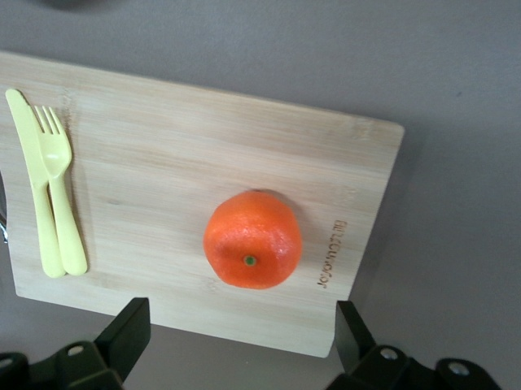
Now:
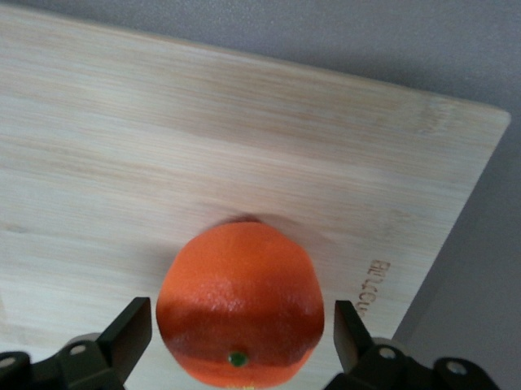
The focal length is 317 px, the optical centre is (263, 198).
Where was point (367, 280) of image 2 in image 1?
[333, 235]
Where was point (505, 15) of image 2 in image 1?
[395, 75]
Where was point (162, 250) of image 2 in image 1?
[202, 215]
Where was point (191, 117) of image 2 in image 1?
[224, 131]
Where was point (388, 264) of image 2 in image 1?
[345, 223]
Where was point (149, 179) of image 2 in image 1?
[198, 168]
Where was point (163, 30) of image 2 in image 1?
[209, 84]
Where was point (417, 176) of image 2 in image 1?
[356, 164]
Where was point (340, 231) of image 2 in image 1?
[313, 200]
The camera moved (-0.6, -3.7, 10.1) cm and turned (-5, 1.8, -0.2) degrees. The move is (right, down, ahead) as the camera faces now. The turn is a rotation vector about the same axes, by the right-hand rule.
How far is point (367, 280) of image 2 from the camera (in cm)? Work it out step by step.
Match in image 1: (333, 235)
Lens distortion: small
Corrected for the turn = (333, 235) rotated by (5, -1.8, 0.2) degrees = (322, 207)
Shift in y = 207 - 280 = -73 px
Pixels from centre = 207 - 198 = 9 px
Depth = (focal length * move down - pixels from centre * move ahead) / shift = (317 * (-3.7) - 9 * 10.1) / (-73) = (-1172.9 - 90.9) / (-73) = -1263.8 / (-73) = 17.3 cm
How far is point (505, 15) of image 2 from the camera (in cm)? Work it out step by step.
Match in image 1: (395, 75)
Lens distortion: small
Corrected for the turn = (395, 75) rotated by (5, -1.8, 0.2) degrees = (389, 44)
Shift in x = 389 - 505 = -116 px
Pixels from centre = 389 - 263 = 126 px
Depth = (focal length * move right - pixels from centre * move ahead) / shift = (317 * (-0.6) - 126 * 10.1) / (-116) = (-190.2 - 1272.6) / (-116) = -1462.8 / (-116) = 12.6 cm
